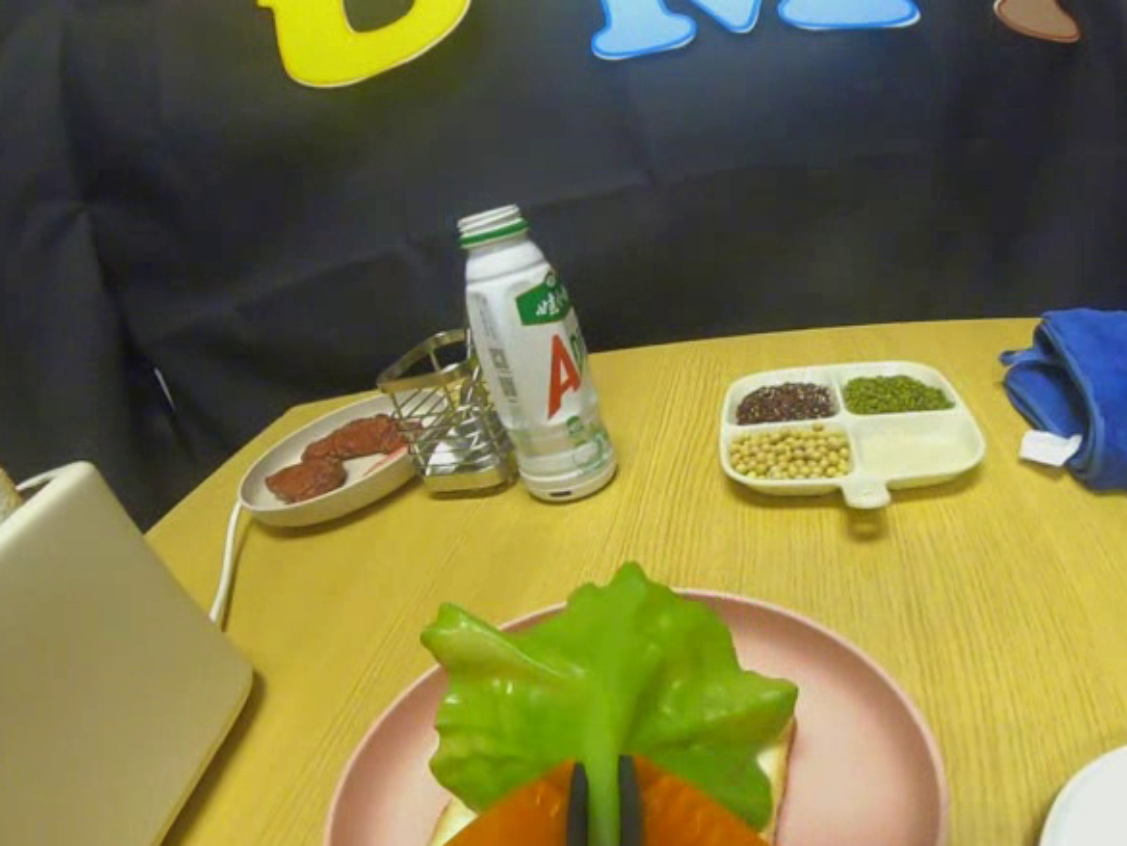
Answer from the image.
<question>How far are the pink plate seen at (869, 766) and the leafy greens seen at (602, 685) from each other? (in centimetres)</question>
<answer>Around 10.4cm.</answer>
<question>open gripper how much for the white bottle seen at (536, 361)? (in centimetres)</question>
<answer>Maybe 6.1cm.</answer>
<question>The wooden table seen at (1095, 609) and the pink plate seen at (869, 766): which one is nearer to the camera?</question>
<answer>That would be the pink plate.</answer>
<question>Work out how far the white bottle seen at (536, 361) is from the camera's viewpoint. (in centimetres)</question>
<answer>About 34.8cm.</answer>
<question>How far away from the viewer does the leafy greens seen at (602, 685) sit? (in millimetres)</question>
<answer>About 160mm from the camera.</answer>
